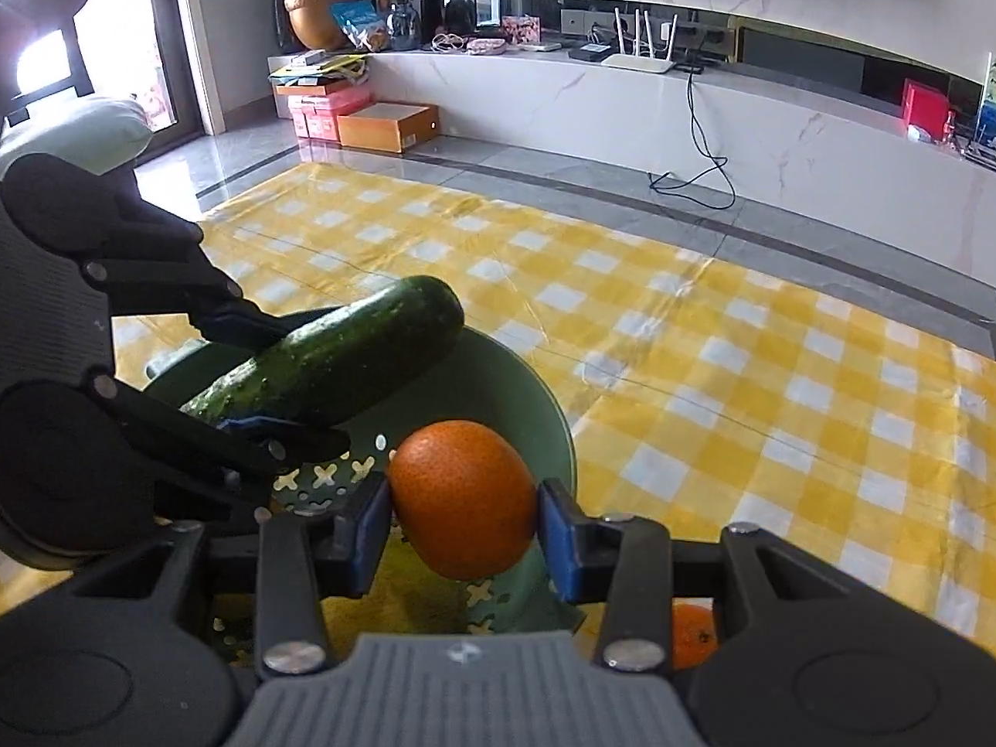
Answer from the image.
[request] Width across the orange fruit @ (464, 489), please. Measure in cm.
[reply] A grasp on the orange fruit @ (464, 489) requires a jaw opening of about 3.4 cm.
[request] For the cucumber @ (365, 349) and the orange fruit @ (464, 489), which is farther from the camera?
[reply] Measured from the camera, the farther of the cucumber @ (365, 349) and the orange fruit @ (464, 489) is the cucumber.
